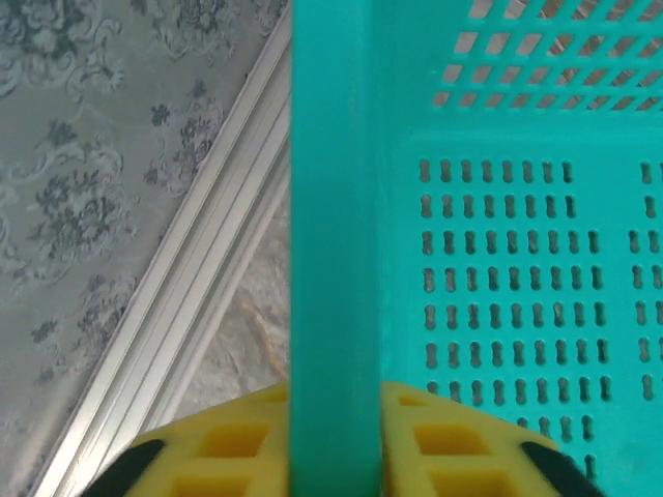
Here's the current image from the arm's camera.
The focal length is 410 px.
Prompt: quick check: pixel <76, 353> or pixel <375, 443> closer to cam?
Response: Pixel <375, 443>

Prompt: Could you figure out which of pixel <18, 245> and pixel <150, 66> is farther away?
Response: Pixel <150, 66>

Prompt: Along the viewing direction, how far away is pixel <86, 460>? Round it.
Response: 23 cm

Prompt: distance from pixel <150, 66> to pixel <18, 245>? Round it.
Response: 9 cm

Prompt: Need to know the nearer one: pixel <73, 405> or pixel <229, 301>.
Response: Pixel <229, 301>

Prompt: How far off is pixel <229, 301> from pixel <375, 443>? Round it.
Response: 15 cm

